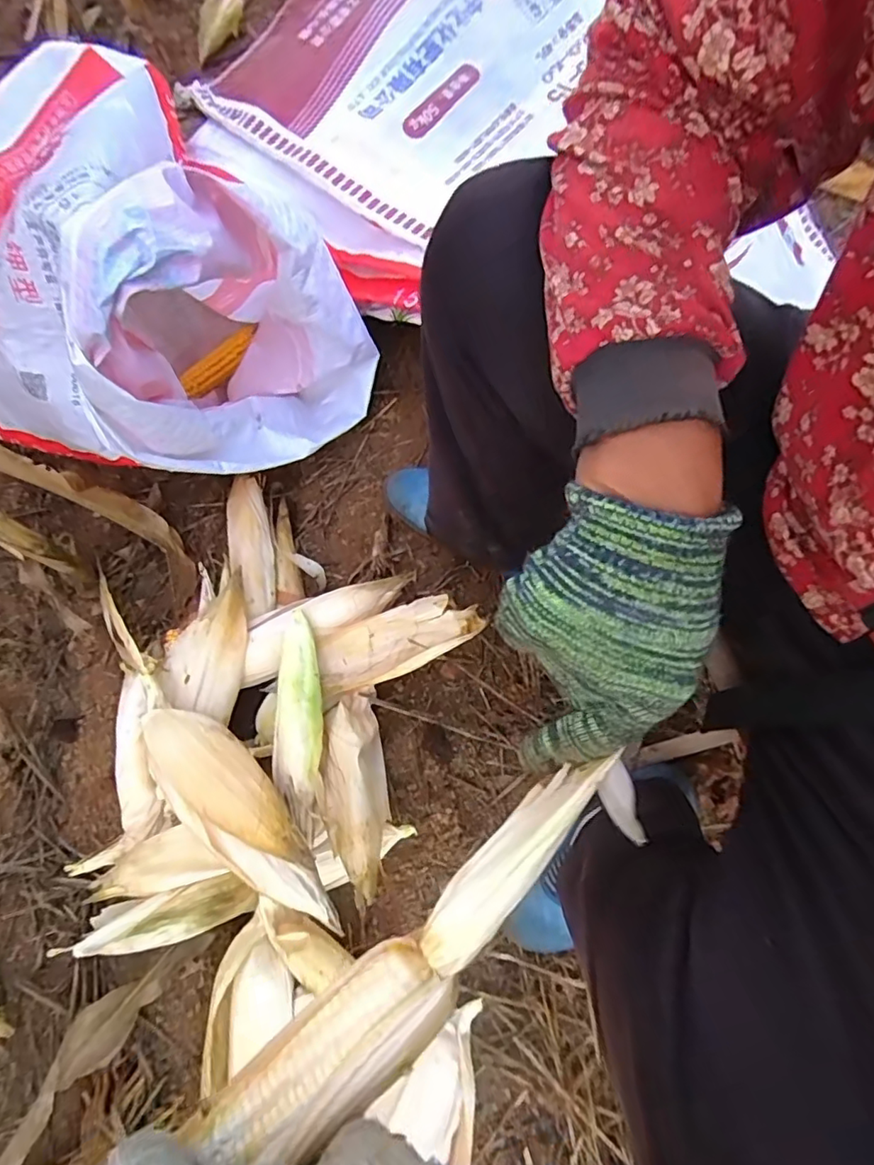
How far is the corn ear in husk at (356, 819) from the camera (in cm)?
57.5
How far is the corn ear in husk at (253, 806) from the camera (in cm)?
54.8
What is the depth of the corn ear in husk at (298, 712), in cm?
61.1
